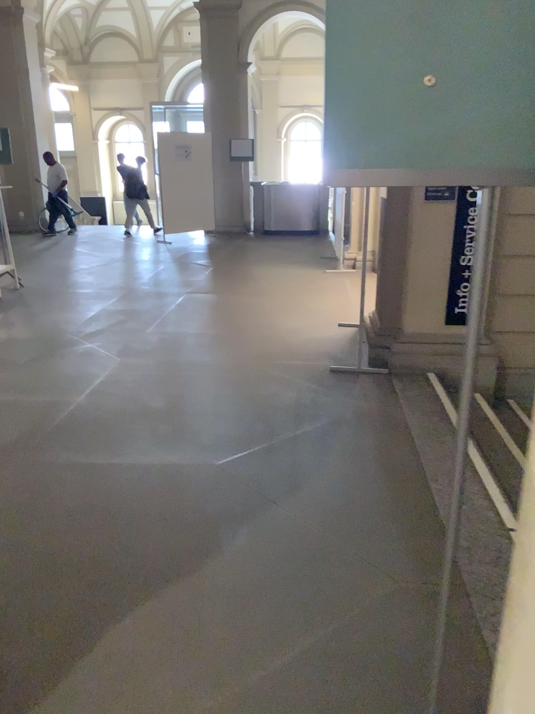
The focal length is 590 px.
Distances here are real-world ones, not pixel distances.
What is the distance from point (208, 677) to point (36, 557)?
914mm

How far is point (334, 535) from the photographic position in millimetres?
2420

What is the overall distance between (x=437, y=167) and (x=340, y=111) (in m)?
0.16

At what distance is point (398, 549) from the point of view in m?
2.32

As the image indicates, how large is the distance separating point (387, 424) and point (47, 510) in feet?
6.15

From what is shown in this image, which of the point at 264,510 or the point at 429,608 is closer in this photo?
the point at 429,608

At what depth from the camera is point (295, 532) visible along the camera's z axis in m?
2.44

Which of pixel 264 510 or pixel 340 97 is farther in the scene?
pixel 264 510

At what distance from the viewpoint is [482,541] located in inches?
90.7

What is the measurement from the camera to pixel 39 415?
11.8ft

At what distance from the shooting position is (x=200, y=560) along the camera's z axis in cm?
228

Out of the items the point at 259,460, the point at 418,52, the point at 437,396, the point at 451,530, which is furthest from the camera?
the point at 437,396

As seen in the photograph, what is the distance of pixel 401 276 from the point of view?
4199 mm

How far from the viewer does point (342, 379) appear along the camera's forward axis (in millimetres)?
4090

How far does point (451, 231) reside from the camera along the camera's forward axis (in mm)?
3953

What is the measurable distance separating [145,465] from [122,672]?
50.4 inches

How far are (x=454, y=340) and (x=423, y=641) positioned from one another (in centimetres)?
265

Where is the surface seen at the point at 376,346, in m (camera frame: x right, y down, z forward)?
(0.79, -0.07, 4.36)

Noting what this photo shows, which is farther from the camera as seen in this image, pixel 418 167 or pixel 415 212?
pixel 415 212

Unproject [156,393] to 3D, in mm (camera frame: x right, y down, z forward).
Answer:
(-738, 251, 3891)

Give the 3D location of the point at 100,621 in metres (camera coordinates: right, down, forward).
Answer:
(-0.56, 0.89, 1.98)

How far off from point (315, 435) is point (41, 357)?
2.50 meters

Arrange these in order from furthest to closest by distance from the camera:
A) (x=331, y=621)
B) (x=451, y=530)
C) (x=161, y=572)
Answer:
(x=161, y=572) > (x=331, y=621) > (x=451, y=530)
